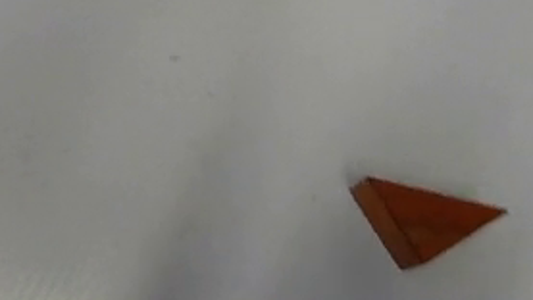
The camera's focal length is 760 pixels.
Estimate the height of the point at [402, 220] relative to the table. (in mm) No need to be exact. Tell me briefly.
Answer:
It's 15 millimeters up.
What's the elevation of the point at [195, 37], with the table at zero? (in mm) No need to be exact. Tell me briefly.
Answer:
It's 0 millimeters up.
